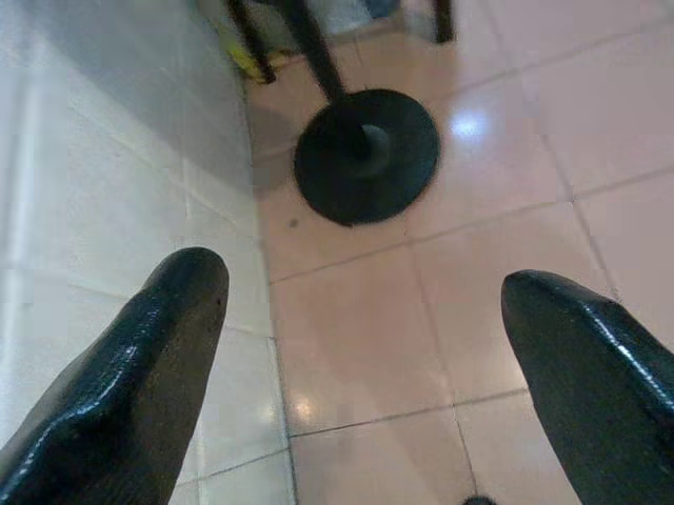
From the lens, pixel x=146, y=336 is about seven centimetres away.
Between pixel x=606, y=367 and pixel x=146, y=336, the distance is seven centimetres.
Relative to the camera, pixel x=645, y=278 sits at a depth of sixty-six centimetres.
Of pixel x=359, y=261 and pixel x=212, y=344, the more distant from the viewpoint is pixel x=359, y=261.
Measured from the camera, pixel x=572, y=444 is eight centimetres away.
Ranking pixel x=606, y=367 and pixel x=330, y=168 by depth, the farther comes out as pixel x=330, y=168.
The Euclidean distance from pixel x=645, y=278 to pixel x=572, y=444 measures seventy-two centimetres.
